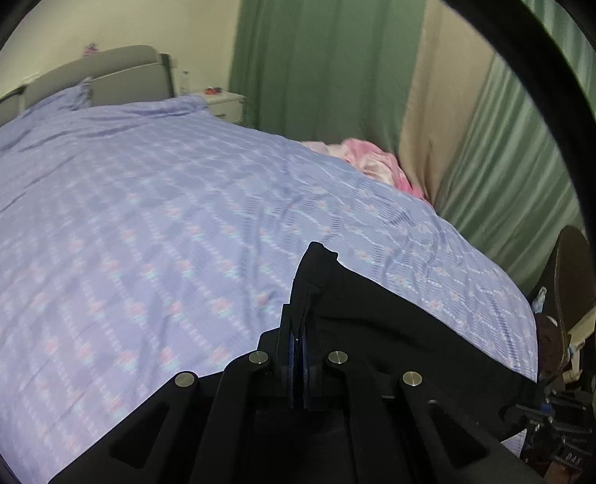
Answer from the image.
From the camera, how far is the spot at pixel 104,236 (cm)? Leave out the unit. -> 32.8
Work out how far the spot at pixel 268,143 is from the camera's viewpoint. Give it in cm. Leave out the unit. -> 73.1
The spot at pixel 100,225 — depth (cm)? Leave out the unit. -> 34.4
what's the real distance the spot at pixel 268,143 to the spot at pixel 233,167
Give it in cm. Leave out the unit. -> 22.0
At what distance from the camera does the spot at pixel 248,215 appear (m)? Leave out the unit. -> 0.441
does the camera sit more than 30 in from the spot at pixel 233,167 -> No
